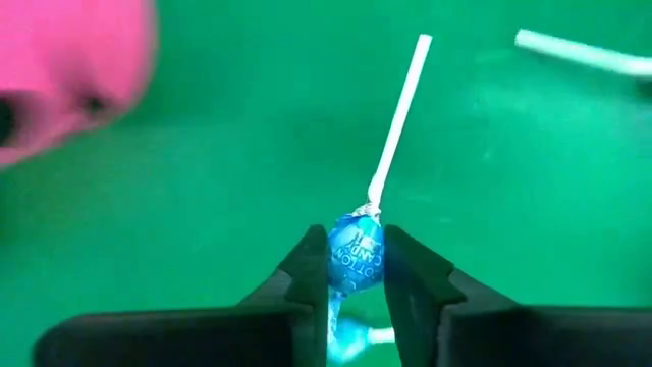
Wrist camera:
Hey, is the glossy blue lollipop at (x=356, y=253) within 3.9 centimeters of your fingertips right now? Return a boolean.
true
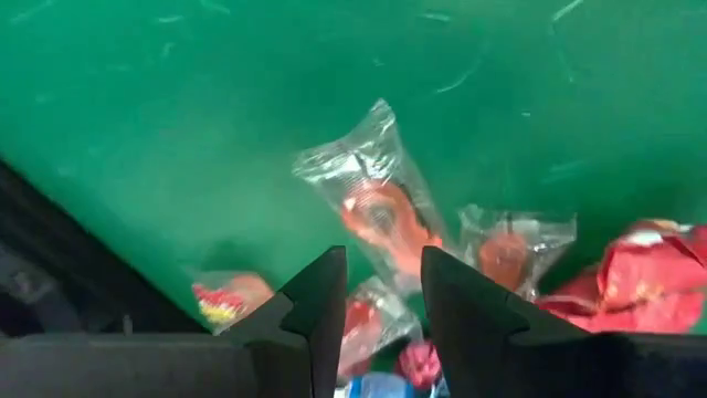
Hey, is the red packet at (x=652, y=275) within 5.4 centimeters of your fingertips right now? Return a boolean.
false
